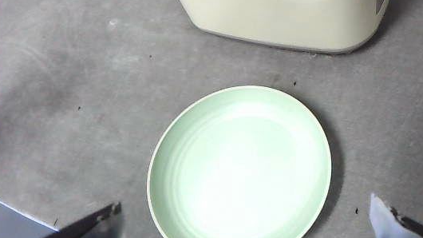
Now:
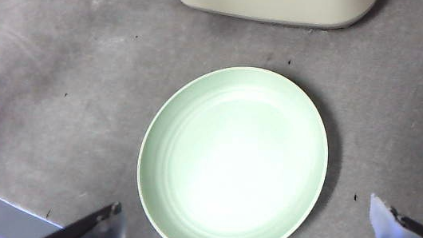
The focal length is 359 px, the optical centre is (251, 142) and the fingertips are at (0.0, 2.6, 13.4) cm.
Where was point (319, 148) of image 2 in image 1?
[323, 162]
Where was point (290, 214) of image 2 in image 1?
[294, 225]
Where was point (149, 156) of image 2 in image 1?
[159, 167]
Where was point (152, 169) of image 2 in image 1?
[161, 180]
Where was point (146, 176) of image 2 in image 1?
[155, 187]
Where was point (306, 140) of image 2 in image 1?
[310, 156]
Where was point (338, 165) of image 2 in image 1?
[340, 180]
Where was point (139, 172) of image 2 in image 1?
[149, 183]
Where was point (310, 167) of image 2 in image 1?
[314, 180]
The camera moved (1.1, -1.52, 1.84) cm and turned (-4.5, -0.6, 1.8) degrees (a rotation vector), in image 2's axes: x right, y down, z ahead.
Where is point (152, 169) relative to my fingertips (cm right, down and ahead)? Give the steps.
Match in image 1: (161, 180)
Lens distortion: small
With the camera's turn undone = (161, 180) rotated by (4.5, 0.6, -1.8) degrees = (166, 154)
Shift in y = 154 - 169 = -15 px
Pixels from centre = 154 - 142 = 12 px
Depth = (focal length * move down - pixels from centre * move ahead) / shift = (359 * (-1.52) - 12 * 1.84) / (-15) = (-545.68 - 22.08) / (-15) = -567.76 / (-15) = 37.9 cm
Right of the camera = (x - centre x) * depth / focal length = (152 - 251) * 37.9 / 359 = -10.5 cm
Down from the camera = (y - centre y) * depth / focal length = (169 - 142) * 37.9 / 359 = 2.9 cm
Offset = (right, down, depth) - fingertips = (-10.5, 2.9, 37.9) - (0.0, 2.6, 13.4) = (-10.5, 0.3, 24.5) cm
Between the fingers? no
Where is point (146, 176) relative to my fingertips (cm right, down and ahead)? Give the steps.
Match in image 1: (155, 187)
Lens distortion: small
With the camera's turn undone = (155, 187) rotated by (4.5, 0.6, -1.8) degrees = (161, 161)
Shift in x = 161 - 146 = 15 px
Pixels from centre = 161 - 251 = -90 px
Depth = (focal length * move right - pixels from centre * move ahead) / shift = (359 * 1.1 - (-90) * 1.84) / 15 = (394.9 - (-165.6)) / 15 = 560.5 / 15 = 37.4 cm
Right of the camera = (x - centre x) * depth / focal length = (146 - 251) * 37.4 / 359 = -10.9 cm
Down from the camera = (y - centre y) * depth / focal length = (176 - 142) * 37.4 / 359 = 3.5 cm
Offset = (right, down, depth) - fingertips = (-10.9, 3.5, 37.4) - (0.0, 2.6, 13.4) = (-10.9, 0.9, 24.0) cm
Between the fingers? no
